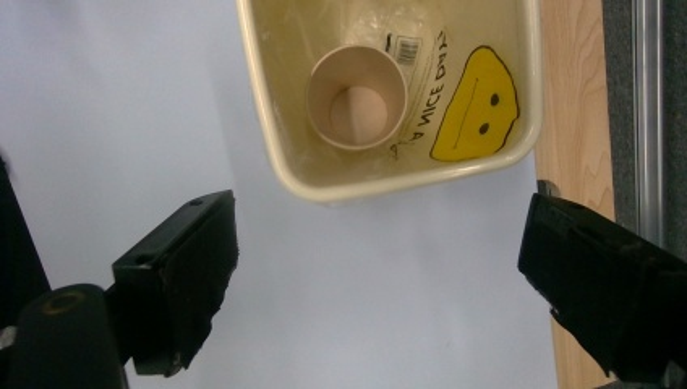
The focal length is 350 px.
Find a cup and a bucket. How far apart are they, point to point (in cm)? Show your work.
Cup: pixel (357, 85), depth ~ 31.8 cm
Bucket: pixel (460, 44), depth ~ 26.3 cm
Offset in the image plane ~ 7.7 cm
Depth offset = 31.8 - 26.3 = 5.5 cm
Straight-line distance = sqrt(offset in the image plane**2 + depth offset**2) = sqrt(7.7**2 + 5.5**2) = 9.5 cm
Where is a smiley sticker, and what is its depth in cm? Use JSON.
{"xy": [483, 111], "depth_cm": 24.2}
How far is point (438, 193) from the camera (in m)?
0.352
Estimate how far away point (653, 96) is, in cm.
109.0
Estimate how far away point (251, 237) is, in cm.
34.9
